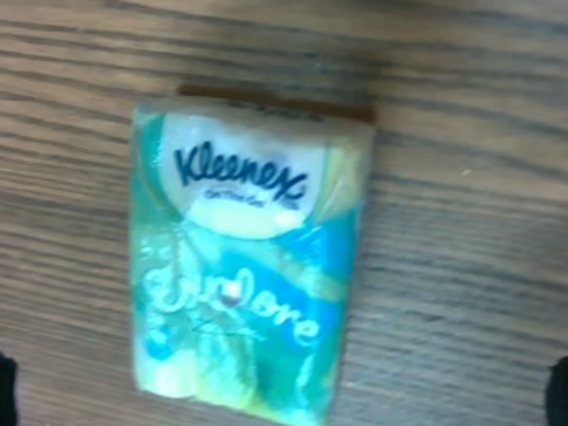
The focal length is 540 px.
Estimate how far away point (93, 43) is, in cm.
13.9
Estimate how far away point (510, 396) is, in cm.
14.9
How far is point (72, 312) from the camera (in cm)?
16.9
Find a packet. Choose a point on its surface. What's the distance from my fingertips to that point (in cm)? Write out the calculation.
Where the fingertips would meet: pixel (293, 382), depth ≈ 9.5 cm
Packet: pixel (250, 171), depth ≈ 11.2 cm
Forward = object depth − fingertip depth = 11.2 − 9.5 = 1.7 cm
Right of the fingertips ≈ -0.9 cm
Down from the fingertips ≈ -3.8 cm
Straight-line distance = √(forward² + right² + down²) = √(1.7² + (-0.9)² + (-3.8)²) = 4.3 cm
